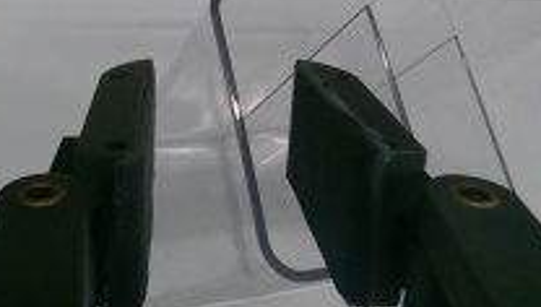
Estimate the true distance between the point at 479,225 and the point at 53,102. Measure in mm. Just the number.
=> 159
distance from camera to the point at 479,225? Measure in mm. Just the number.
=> 74
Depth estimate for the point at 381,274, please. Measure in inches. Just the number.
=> 3.4
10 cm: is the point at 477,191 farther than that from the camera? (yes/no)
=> no
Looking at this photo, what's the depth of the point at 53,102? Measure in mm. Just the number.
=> 193
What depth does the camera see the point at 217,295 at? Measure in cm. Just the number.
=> 19.7
